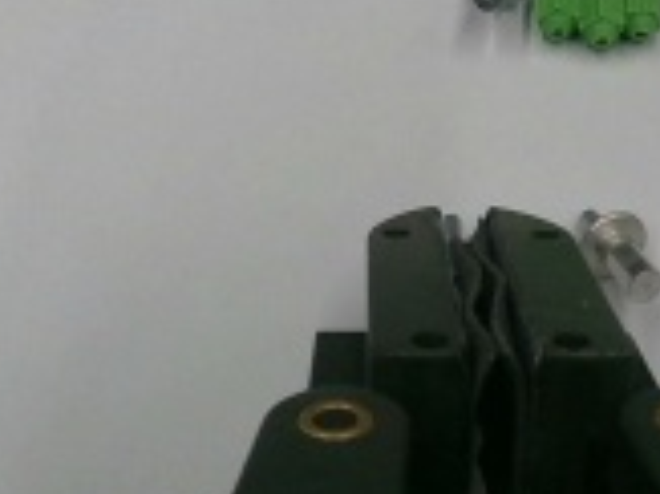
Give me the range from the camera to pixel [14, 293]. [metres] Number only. 0.123
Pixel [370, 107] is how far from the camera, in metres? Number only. 0.132
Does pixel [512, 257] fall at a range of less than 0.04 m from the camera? No
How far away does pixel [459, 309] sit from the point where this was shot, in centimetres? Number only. 8.7
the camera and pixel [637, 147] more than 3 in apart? Yes
